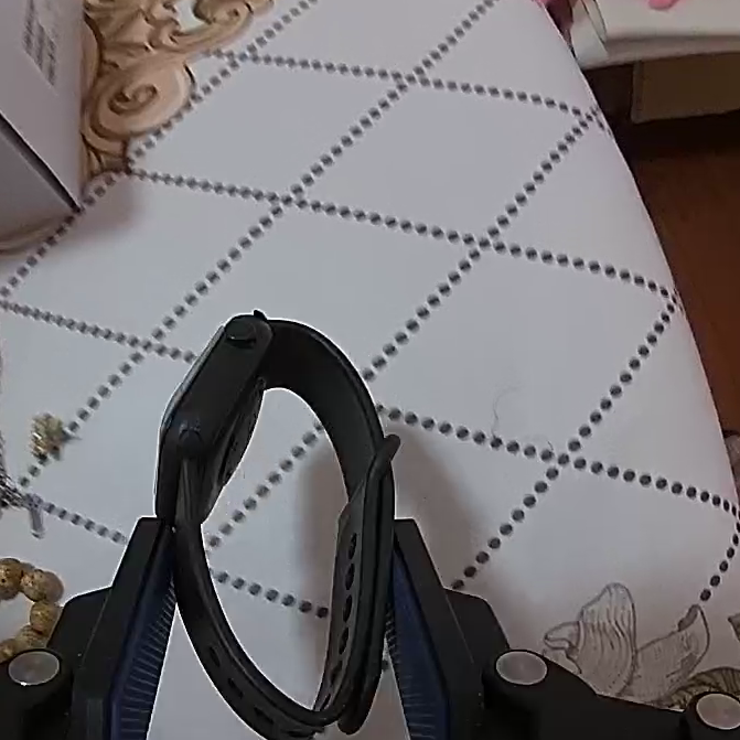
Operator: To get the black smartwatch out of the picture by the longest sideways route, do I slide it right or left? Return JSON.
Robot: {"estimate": "right"}
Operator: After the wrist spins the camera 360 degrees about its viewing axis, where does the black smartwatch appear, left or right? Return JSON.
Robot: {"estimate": "left"}
